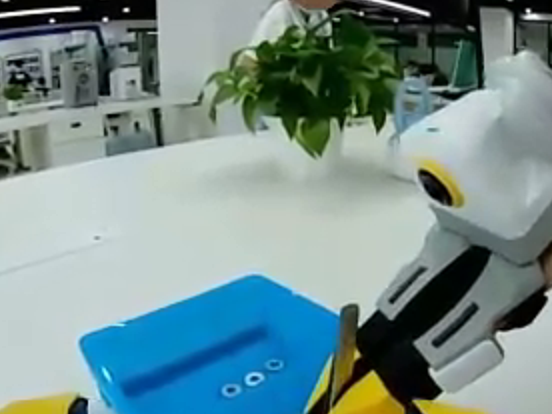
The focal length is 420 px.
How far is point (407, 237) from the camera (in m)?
0.554
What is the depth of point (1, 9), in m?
4.331
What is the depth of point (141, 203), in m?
0.738
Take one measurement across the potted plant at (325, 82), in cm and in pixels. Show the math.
Actual size ~ 31.7 cm
Edges: (244, 119), (389, 55)
Apparent size = sqrt((389 - 244)**2 + (119 - 55)**2) = 158 px
